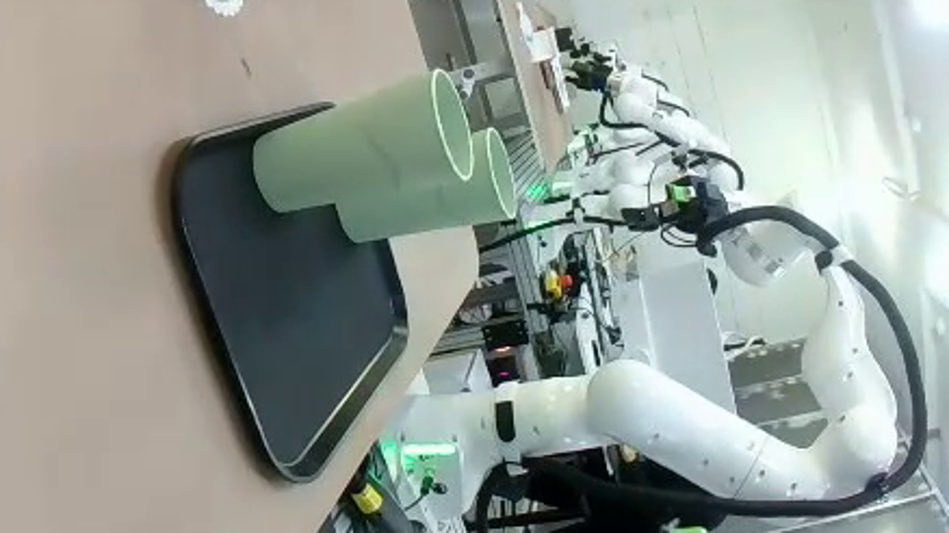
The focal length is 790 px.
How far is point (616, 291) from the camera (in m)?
2.724
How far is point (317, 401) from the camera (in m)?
0.626
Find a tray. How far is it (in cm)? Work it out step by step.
Position in the image: (295, 315)
Opposite edges: (239, 125), (351, 438)
Size in the image = √((351 - 239)² + (438 - 125)²) = 332 px
True size ≈ 26.5 cm
Distance from the camera = focal length × true size / size in the image = 790 × 26.5 / 332 = 63.1 cm
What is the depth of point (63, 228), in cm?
39.1
